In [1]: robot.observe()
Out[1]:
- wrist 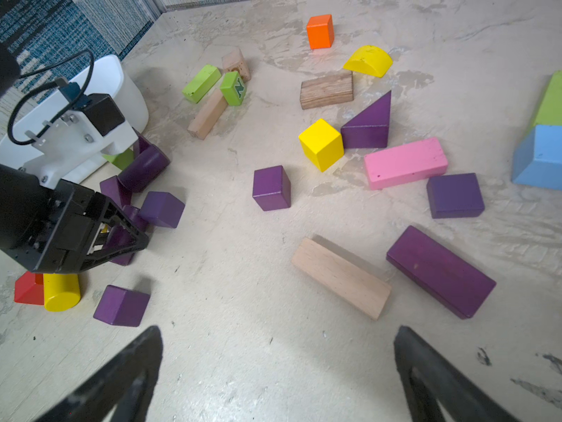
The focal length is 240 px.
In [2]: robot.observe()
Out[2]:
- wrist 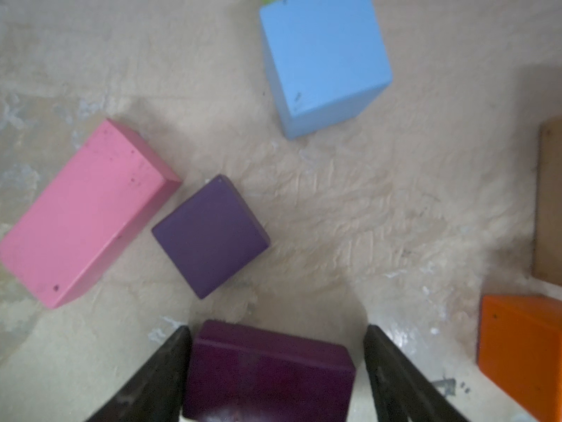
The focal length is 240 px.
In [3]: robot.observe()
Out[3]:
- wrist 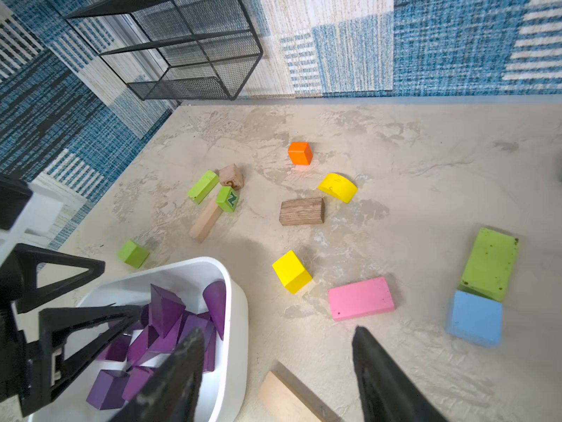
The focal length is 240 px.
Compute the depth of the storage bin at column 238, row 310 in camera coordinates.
25.6 centimeters
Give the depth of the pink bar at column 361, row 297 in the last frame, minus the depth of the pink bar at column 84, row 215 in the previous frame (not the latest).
15.9 centimeters
